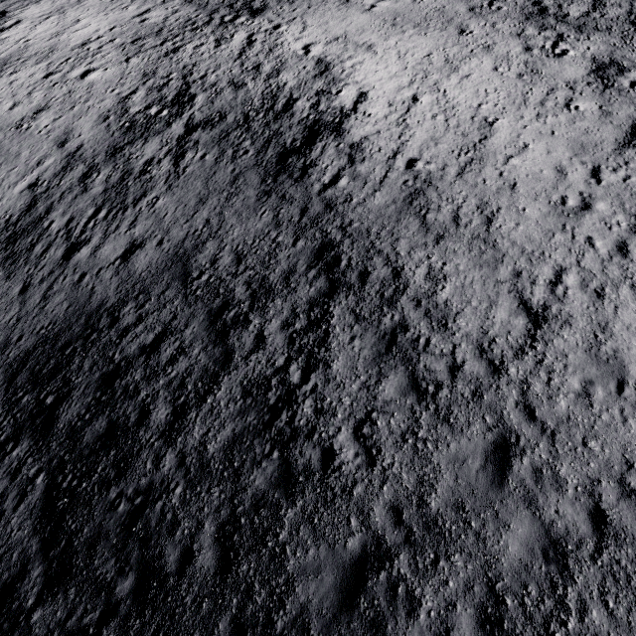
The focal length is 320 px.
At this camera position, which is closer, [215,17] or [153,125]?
[153,125]

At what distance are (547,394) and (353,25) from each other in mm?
27202

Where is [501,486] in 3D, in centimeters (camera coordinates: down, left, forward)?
(384, -418, 725)

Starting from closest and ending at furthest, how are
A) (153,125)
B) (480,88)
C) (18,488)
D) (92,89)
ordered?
(18,488) → (480,88) → (153,125) → (92,89)

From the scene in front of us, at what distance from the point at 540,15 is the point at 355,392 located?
2819 centimetres

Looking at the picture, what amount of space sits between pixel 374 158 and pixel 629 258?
9.81 m

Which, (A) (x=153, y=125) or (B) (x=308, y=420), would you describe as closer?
(B) (x=308, y=420)

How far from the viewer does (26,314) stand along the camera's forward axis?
502 inches

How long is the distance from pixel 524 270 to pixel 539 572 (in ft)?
25.9

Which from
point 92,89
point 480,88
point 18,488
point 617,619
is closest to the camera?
point 617,619

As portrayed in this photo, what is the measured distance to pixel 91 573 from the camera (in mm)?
8000

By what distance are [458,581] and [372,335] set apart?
5.95m

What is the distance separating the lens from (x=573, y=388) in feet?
26.6

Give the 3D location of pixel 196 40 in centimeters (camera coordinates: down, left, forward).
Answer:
(-2044, 896, 2341)

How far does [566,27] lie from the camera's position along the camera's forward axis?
19531mm

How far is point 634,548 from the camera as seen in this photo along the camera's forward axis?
640 cm

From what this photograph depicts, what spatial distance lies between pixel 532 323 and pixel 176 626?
11.7 metres

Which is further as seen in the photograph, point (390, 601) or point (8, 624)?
point (8, 624)

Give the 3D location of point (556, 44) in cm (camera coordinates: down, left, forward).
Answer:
(-1591, -1389, 1848)

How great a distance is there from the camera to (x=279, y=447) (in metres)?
8.49

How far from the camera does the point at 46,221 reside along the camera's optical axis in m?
15.1

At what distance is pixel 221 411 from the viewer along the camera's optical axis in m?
9.31

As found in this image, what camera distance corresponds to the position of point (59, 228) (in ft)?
48.4
